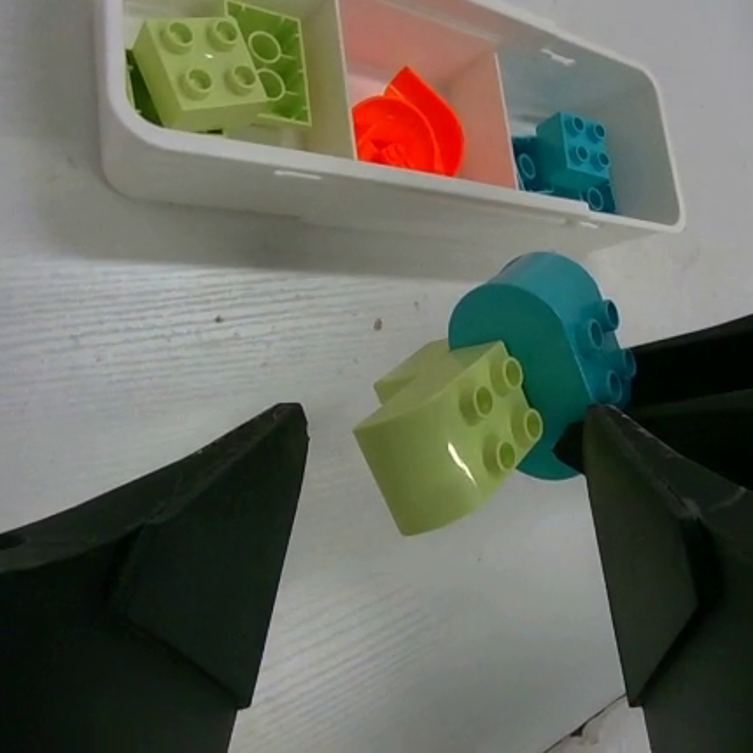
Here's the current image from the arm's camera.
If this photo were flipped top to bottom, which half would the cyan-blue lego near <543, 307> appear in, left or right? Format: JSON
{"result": "right"}
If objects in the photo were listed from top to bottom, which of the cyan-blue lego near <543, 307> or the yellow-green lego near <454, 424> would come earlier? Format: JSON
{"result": "the cyan-blue lego"}
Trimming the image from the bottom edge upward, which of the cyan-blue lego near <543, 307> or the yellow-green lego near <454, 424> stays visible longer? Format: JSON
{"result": "the cyan-blue lego"}
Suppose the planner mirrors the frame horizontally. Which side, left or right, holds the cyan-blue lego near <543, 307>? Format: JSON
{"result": "left"}
